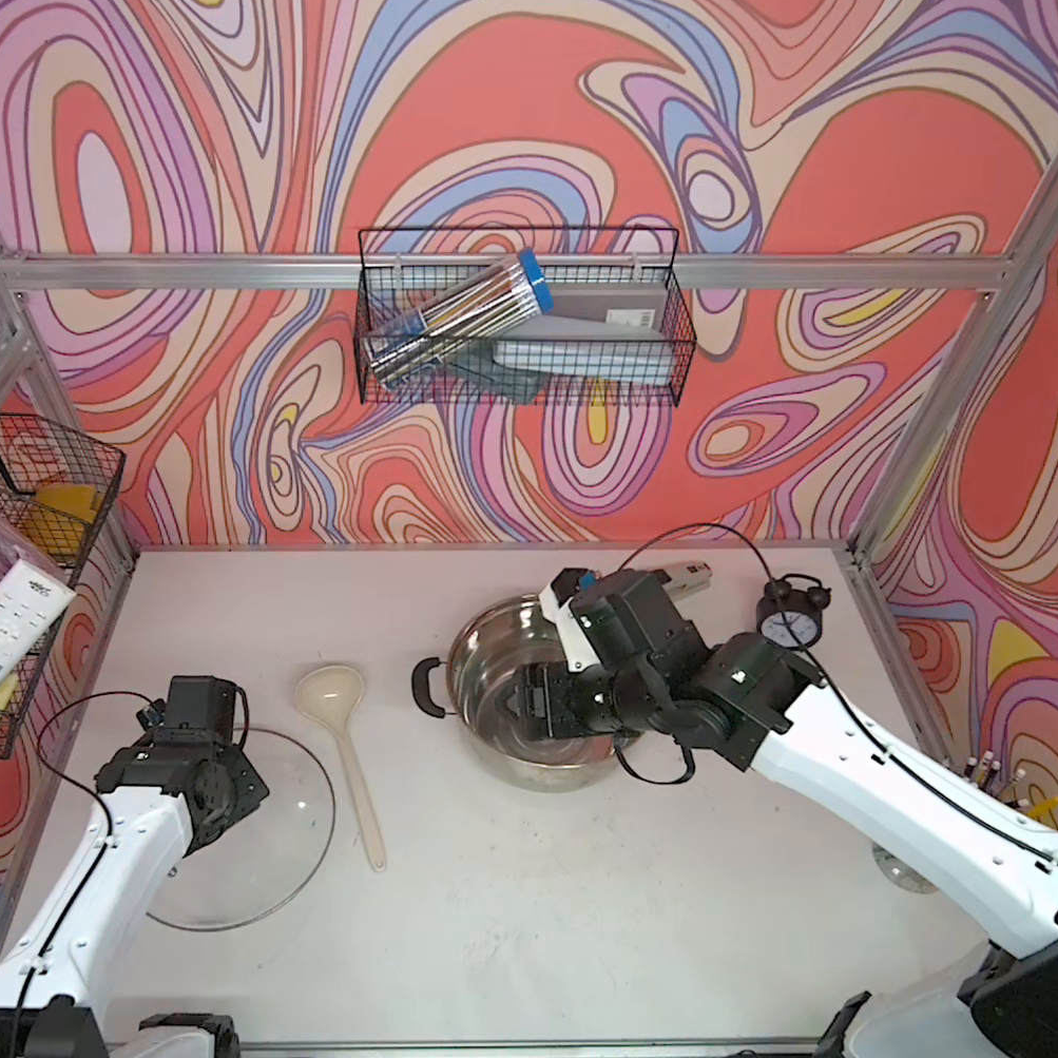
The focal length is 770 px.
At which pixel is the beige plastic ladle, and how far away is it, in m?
(370, 828), 0.922 m
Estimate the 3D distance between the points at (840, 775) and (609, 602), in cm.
18.5
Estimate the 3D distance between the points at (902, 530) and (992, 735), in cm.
34.6
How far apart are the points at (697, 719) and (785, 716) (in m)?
0.05
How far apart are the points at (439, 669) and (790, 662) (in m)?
0.49
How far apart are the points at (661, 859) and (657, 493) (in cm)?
55.9
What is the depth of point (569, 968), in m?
0.83
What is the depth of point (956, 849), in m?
0.44
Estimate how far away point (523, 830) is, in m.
0.93
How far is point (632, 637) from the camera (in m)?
0.56
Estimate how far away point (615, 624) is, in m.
0.56
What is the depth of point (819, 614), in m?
1.06
